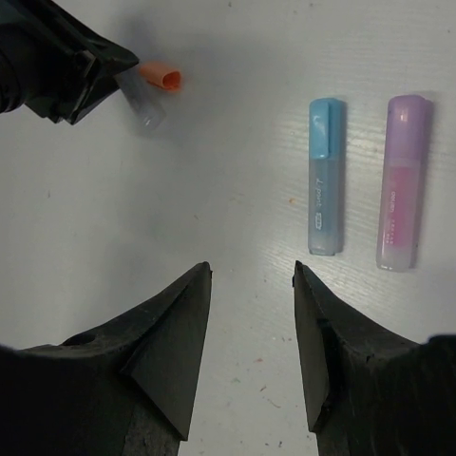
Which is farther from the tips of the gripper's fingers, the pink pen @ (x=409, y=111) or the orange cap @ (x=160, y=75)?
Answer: the orange cap
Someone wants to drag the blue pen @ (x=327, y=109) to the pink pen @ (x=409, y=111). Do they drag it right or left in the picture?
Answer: right
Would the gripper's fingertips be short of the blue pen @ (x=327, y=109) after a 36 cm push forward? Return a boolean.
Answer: false
